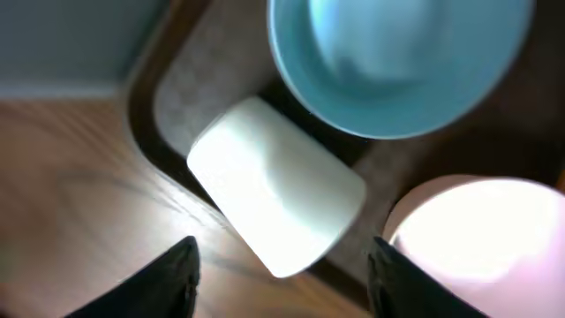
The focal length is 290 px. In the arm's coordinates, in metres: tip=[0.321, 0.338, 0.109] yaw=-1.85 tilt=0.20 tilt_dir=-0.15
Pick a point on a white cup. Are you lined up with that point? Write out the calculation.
White cup: pixel (295, 220)
Where the gripper would land: (282, 214)
Error right in the image ≈ 0.006 m
Error up in the image ≈ -0.002 m
Image right, in the arm's axes = (cos(yaw), sin(yaw)) = (cos(-1.85), sin(-1.85)) = (-0.276, -0.961)
Image up, in the arm's axes = (-sin(yaw), cos(yaw)) = (0.961, -0.276)
Move = error right · image right + error up · image up = 0.006 · (-0.276, -0.961) + (-0.002) · (0.961, -0.276) = (-0.004, -0.005) m
Goal = tip + move = (0.321, 0.338) + (-0.004, -0.005) = (0.317, 0.333) m
Distance to move = √((-0.004)² + (-0.005)²) = 0.006 m
Lined up (within 0.02 m)? 0.006 < 0.02, so yes
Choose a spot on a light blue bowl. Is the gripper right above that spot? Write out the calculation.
Light blue bowl: pixel (381, 111)
Where the gripper would land: (282, 214)
Error right in the image ≈ 0.059 m
Error up in the image ≈ 0.043 m
Image right, in the arm's axes = (cos(yaw), sin(yaw)) = (cos(-1.85), sin(-1.85)) = (-0.276, -0.961)
Image up, in the arm's axes = (-sin(yaw), cos(yaw)) = (0.961, -0.276)
Move = error right · image right + error up · image up = 0.059 · (-0.276, -0.961) + 0.043 · (0.961, -0.276) = (0.025, -0.069) m
Goal = tip + move = (0.321, 0.338) + (0.025, -0.069) = (0.346, 0.269) m
Distance to move = √(0.025² + (-0.069)²) = 0.073 m
Lined up (within 0.02 m)? 0.073 ≥ 0.02, so no
